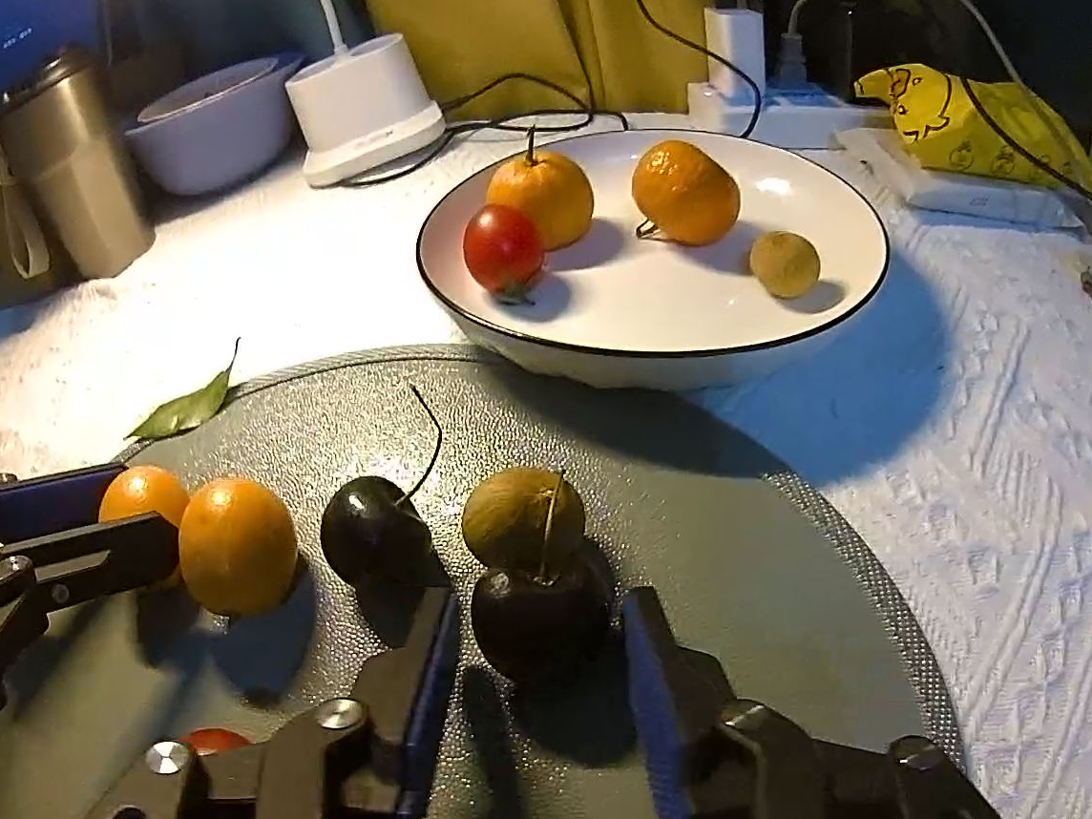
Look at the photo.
How far should the jaws open to grab the dark cherry at (537, 628) (inches)?
Answer: 1.1 inches
Depth to the dark cherry at (537, 628), please. Use inches.
Answer: 4.4 inches
Estimate the true distance between the dark cherry at (537, 628) and the white plate at (622, 309). Use inches.
Answer: 5.0 inches
